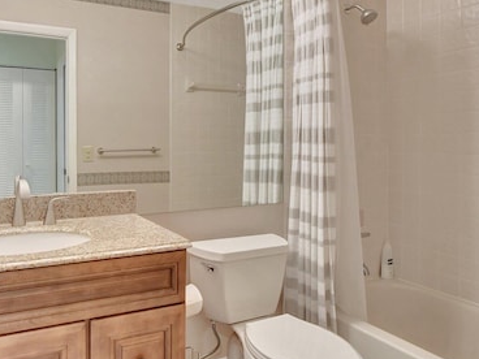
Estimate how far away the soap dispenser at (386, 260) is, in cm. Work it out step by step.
Opposite edges: (387, 240), (386, 279)
True size ≈ 24.0 cm
Size in the image = √((387 − 386)² + (279 − 240)²) = 39 px
Focal length ≈ 400 px
Depth = focal length × true size ÷ size in the image = 400 × 24.0 ÷ 39 = 246.2 cm
